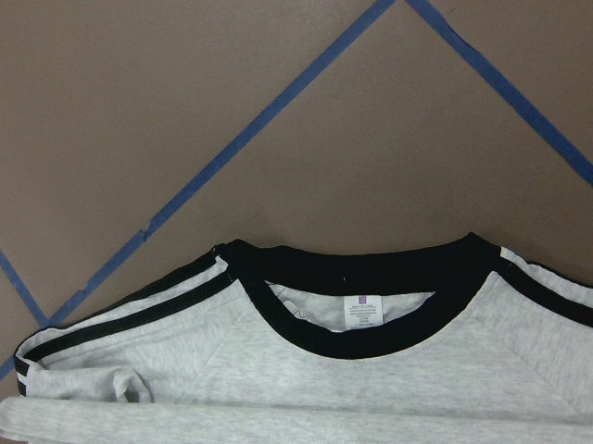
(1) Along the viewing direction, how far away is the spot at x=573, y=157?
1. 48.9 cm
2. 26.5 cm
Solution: 2
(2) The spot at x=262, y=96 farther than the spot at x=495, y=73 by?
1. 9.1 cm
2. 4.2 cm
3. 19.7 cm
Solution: 2
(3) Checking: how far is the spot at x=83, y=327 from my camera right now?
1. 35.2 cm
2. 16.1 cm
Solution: 1
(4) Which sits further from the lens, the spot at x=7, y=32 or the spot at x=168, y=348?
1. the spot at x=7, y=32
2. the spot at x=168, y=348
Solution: 1
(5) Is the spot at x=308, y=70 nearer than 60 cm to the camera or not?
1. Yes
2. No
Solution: 1
